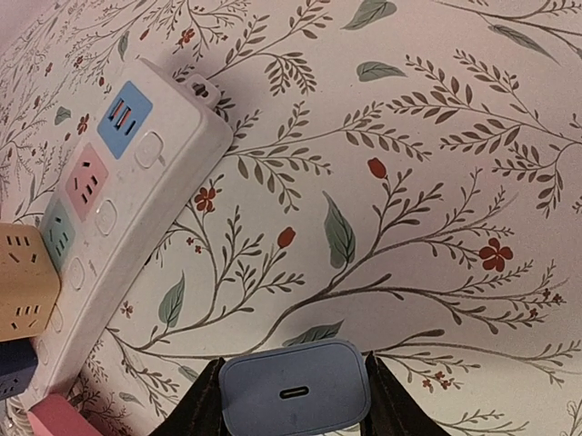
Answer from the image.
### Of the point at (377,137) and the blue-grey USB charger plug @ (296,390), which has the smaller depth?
blue-grey USB charger plug @ (296,390)

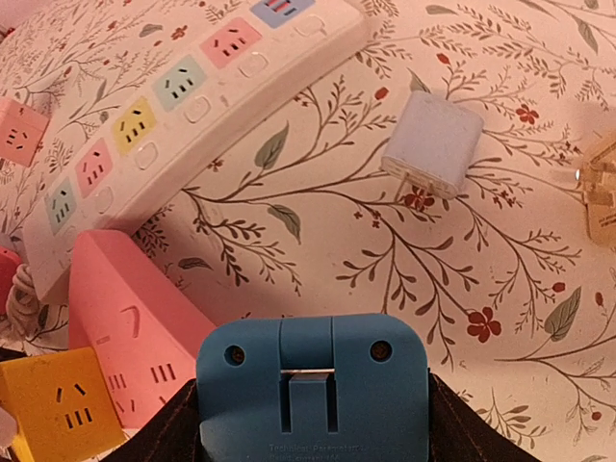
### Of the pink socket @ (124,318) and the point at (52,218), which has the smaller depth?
pink socket @ (124,318)

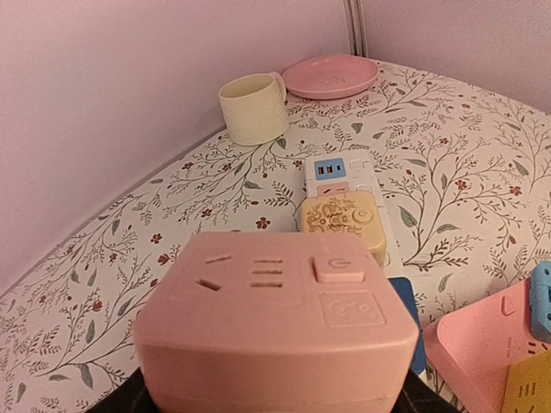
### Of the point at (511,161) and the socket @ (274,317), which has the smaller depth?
socket @ (274,317)

